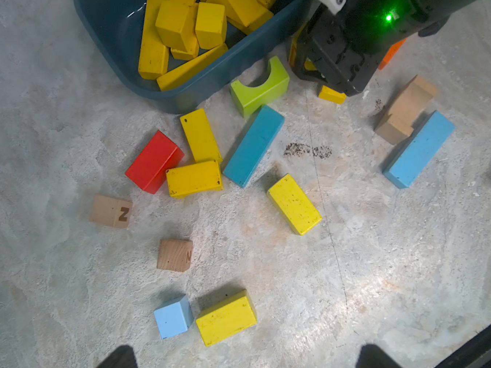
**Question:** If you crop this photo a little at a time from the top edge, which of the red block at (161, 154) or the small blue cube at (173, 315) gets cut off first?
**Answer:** The red block

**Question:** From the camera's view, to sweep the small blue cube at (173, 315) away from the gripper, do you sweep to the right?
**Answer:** No

